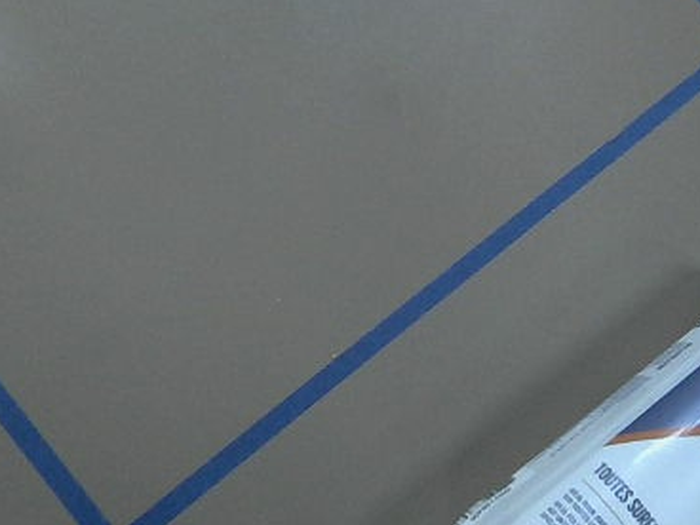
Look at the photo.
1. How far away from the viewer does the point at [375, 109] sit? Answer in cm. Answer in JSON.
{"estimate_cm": 43.6}
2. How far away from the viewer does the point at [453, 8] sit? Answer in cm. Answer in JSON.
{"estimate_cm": 45.1}
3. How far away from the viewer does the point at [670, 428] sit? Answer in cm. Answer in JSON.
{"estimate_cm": 35.1}
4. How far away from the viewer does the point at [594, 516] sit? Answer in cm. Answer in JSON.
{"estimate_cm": 34.0}
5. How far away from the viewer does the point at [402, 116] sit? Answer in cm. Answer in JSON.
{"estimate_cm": 43.6}
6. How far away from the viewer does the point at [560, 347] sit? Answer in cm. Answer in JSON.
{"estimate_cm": 42.1}
